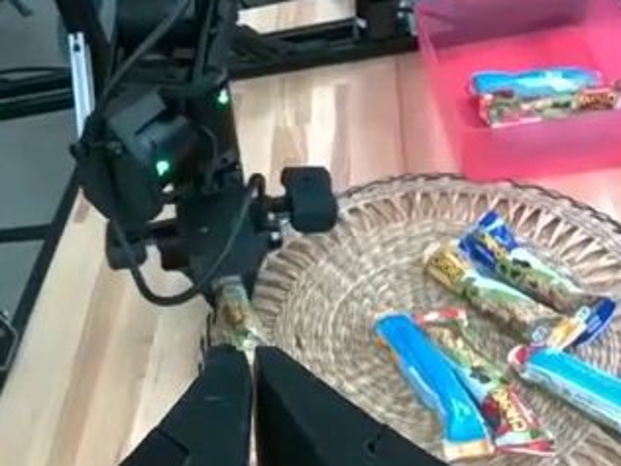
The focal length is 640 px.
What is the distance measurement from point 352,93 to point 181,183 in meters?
0.369

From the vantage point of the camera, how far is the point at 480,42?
0.796 m

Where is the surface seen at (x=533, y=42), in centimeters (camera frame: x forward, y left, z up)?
(78.0, -24.4, 21.2)

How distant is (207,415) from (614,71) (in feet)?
2.367

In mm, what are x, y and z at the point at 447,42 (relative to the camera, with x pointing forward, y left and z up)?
(794, -153, 220)

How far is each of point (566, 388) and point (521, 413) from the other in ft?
0.132

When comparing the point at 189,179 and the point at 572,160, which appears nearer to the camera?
the point at 189,179

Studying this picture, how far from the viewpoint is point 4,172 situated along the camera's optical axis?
2.312 m

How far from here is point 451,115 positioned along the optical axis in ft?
2.101

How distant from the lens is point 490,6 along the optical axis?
0.770 m

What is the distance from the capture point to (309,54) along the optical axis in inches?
32.28

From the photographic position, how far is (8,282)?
1.872 meters

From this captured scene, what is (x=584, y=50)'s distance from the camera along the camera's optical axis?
2.471 ft

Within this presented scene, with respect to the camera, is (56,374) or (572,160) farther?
(572,160)

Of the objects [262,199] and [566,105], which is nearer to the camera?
[262,199]

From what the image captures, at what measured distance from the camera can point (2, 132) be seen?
253.4 centimetres

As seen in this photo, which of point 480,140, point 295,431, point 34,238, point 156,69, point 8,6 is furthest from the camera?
point 8,6

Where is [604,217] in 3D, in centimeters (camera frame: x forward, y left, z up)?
(58.0, -23.9, 1.2)

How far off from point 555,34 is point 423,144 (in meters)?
0.224

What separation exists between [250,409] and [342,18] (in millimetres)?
838

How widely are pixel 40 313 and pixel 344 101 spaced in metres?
0.417

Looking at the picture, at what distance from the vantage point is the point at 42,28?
10.515ft

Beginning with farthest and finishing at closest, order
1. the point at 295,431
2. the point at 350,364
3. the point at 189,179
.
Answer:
1. the point at 350,364
2. the point at 189,179
3. the point at 295,431
